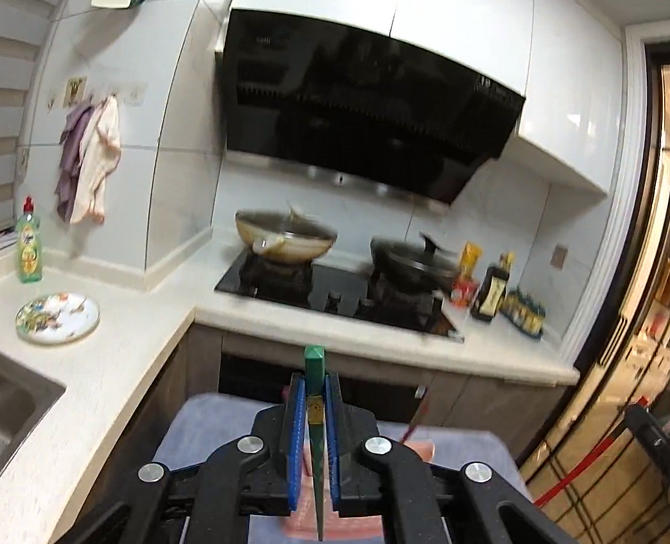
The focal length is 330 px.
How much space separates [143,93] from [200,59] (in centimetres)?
19.5

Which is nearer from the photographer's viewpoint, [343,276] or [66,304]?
[66,304]

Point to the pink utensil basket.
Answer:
[422,447]

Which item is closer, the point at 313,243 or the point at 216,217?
the point at 313,243

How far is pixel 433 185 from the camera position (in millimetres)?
1166

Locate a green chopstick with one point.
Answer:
(316, 462)

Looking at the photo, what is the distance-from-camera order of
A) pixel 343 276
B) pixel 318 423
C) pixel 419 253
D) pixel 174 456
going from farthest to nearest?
pixel 343 276
pixel 419 253
pixel 174 456
pixel 318 423

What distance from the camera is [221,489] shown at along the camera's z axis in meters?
0.057

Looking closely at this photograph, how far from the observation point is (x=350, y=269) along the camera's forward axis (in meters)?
1.333

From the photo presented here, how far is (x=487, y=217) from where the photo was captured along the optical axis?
1329 millimetres

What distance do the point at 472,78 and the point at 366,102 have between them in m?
0.327

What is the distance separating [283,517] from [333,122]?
3.519 ft

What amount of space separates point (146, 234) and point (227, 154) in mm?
571

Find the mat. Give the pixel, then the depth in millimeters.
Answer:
[203, 419], 497 millimeters

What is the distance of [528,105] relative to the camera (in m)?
0.796

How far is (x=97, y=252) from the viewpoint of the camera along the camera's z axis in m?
0.675

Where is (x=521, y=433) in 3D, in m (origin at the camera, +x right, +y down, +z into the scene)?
(0.751, 0.613, 1.011)

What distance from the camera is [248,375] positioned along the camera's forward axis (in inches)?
32.33

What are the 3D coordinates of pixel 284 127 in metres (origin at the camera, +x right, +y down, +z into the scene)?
(-0.166, -0.500, 1.033)

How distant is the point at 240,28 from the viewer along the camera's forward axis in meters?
0.688

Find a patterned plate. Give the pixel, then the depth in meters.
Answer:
(58, 317), 0.487 meters
